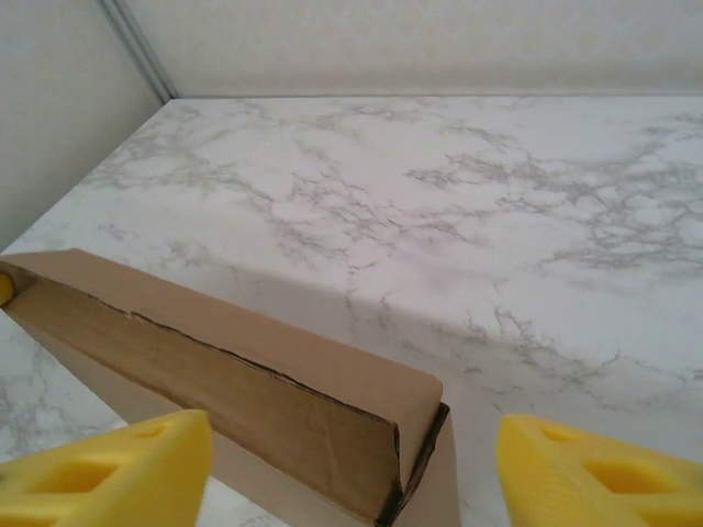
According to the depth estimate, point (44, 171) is 712 mm from the camera.
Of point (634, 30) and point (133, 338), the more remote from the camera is point (634, 30).
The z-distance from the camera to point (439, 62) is 600 mm.
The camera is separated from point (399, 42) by 601 mm.
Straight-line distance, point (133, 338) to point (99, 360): 25 mm.
